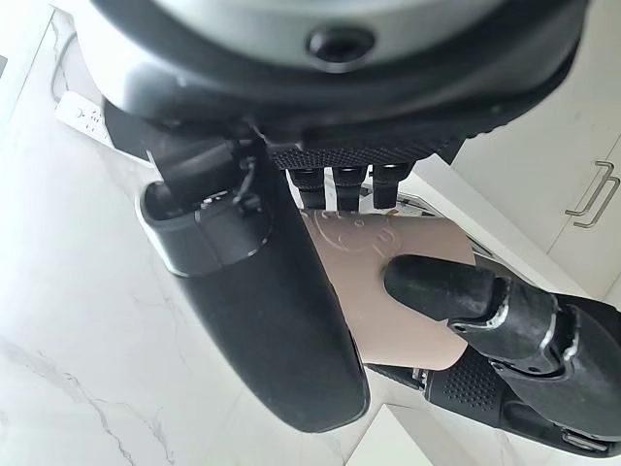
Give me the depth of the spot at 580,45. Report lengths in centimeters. About 52.8 cm.
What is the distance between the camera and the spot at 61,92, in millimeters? About 624 mm.
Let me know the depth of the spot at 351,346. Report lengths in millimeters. About 89 mm.
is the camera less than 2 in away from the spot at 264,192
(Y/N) N.
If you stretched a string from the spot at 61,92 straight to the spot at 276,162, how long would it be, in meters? About 0.822 m.
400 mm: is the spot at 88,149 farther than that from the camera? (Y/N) Y.
